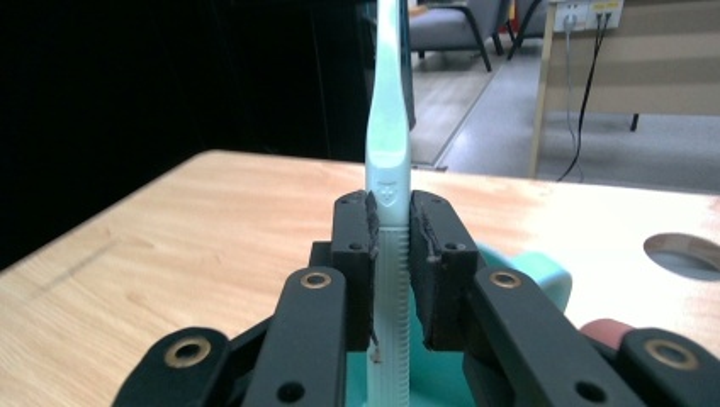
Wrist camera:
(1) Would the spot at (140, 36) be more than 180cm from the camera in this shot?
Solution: no
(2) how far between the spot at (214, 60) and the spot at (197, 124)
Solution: 22.9cm
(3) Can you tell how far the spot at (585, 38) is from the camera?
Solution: 112.5cm
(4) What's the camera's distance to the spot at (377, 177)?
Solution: 9.9cm
